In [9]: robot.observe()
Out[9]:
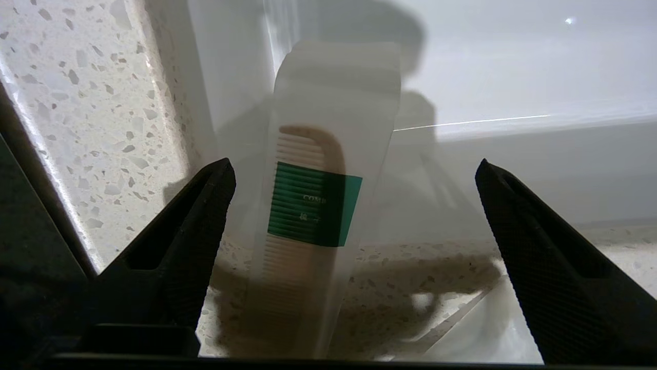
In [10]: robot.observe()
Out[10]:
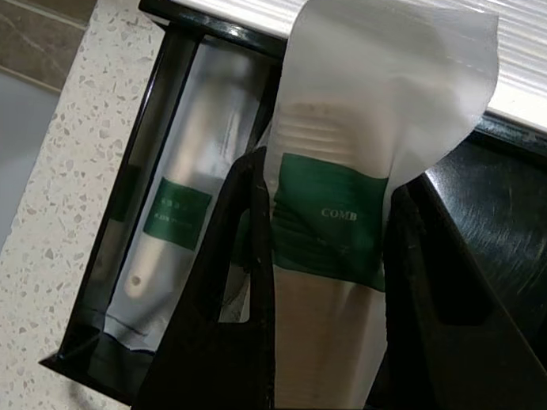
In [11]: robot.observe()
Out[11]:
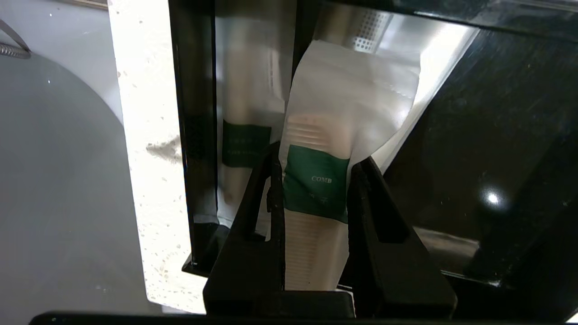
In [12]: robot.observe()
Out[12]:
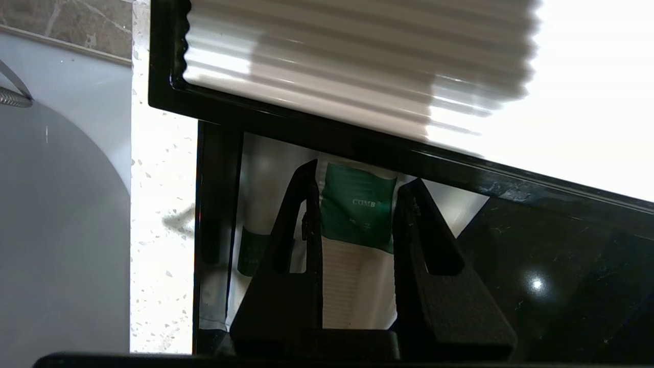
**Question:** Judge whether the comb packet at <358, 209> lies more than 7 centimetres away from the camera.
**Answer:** Yes

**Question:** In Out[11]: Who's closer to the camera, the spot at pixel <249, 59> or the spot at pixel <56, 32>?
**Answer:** The spot at pixel <249, 59>

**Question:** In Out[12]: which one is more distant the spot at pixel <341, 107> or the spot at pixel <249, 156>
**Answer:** The spot at pixel <249, 156>

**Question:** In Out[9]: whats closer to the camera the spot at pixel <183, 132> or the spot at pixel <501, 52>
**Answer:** The spot at pixel <183, 132>

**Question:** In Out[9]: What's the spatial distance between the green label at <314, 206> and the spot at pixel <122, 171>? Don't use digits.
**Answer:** Seven centimetres

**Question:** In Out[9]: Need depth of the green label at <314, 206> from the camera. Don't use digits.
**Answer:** Twelve centimetres

